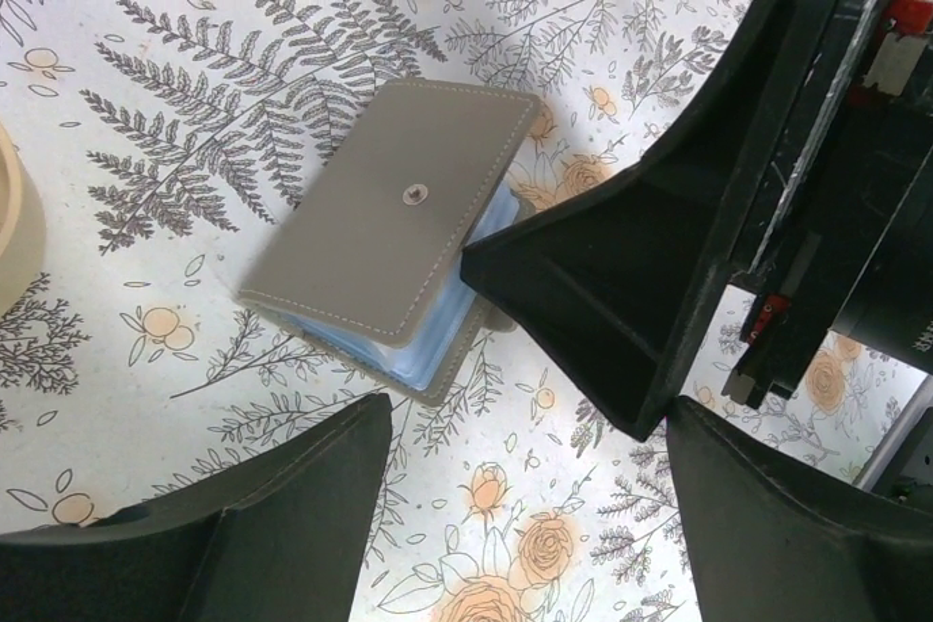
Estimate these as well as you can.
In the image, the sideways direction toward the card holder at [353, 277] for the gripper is left.
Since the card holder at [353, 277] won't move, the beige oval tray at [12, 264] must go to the right in the image to meet it.
